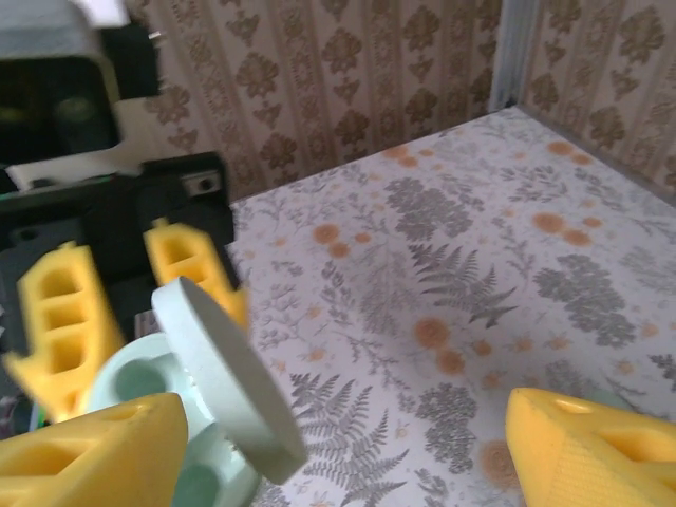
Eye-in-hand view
Measured from the fingertips in the gripper frame, the lid lies 2.2 centimetres left, 1.0 centimetres up and 0.5 centimetres back.
The gap between the jaw tips and the charging case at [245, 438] is about 2.3 centimetres.
